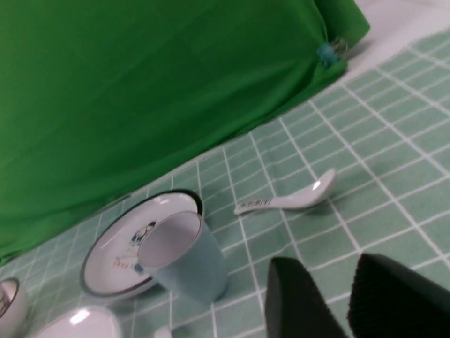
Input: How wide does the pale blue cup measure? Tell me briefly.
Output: roughly 8.9 centimeters
